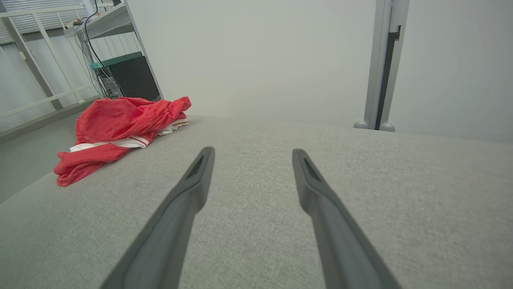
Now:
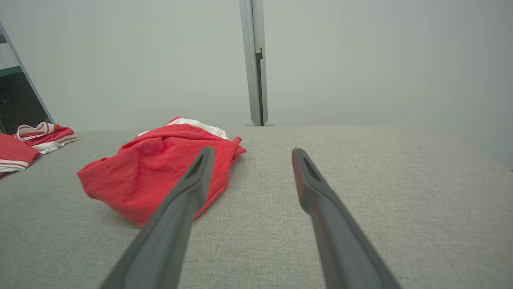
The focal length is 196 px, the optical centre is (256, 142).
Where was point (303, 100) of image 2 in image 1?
[450, 99]
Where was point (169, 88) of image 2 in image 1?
[271, 76]
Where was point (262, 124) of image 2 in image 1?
[376, 125]
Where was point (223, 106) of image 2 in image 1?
[330, 99]
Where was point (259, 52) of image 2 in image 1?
[396, 31]
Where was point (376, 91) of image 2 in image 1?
out of view
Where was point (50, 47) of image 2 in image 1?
[168, 33]
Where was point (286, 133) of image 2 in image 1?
[457, 152]
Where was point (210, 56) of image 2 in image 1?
[326, 39]
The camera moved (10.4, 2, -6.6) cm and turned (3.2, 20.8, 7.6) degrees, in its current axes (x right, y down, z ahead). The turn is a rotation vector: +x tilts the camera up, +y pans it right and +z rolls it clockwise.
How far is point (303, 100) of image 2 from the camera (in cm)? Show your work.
Match in image 1: (450, 99)
Lens distortion: too large to triangulate
Depth by eye ≈ 67.8 cm
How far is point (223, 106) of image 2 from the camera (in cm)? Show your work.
Match in image 1: (330, 99)
Lens distortion: small
With the camera's turn undone = (330, 99) rotated by (-3.2, -20.8, -7.6) degrees = (250, 108)
Shift in x = 250 − 223 = 27 px
Pixels from centre = 250 − 256 = -6 px
Depth = (focal length × move right − pixels from centre × move ahead) ÷ shift = (196 × 10.4 − (-6) × (-6.6)) ÷ 27 = (2038.4 − 39.6) ÷ 27 = 1998.8 ÷ 27 = 74.0 cm
